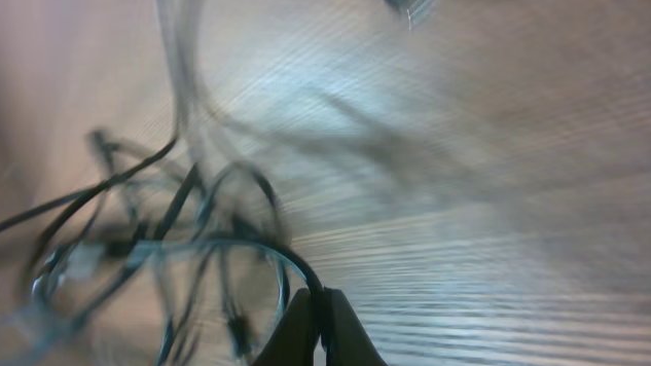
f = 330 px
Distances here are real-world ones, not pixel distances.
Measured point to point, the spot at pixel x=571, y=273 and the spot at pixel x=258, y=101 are one hundred fifty-three millimetres apart.
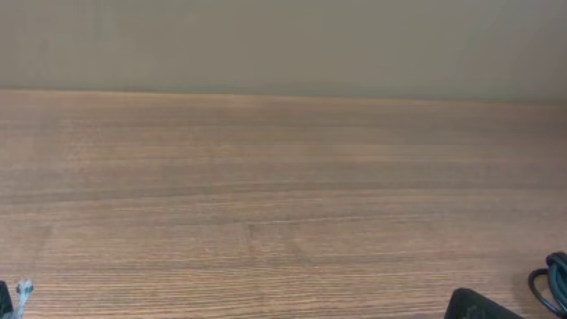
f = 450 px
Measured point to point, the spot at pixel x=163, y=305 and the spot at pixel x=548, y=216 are three hundred eighty millimetres apart.
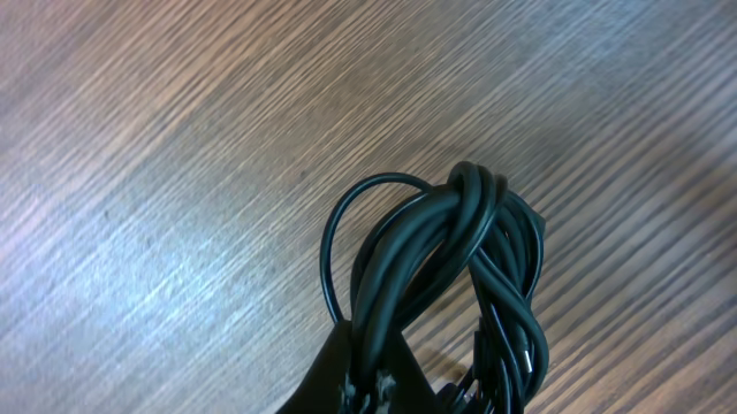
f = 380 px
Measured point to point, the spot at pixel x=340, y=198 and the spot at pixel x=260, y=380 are ninety-four millimetres apart.
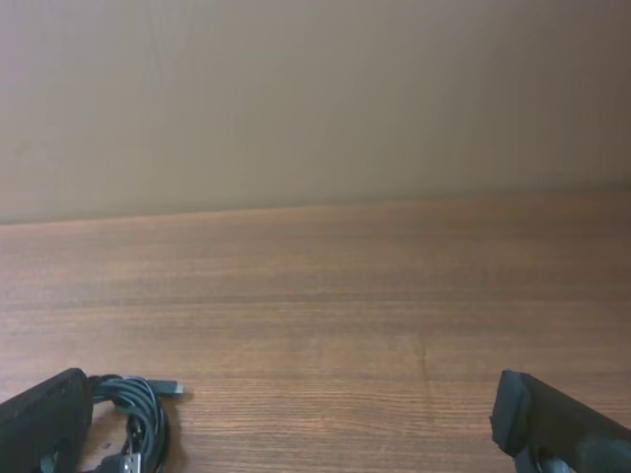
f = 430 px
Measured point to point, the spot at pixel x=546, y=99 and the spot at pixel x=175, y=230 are five hundred nineteen millimetres apart.
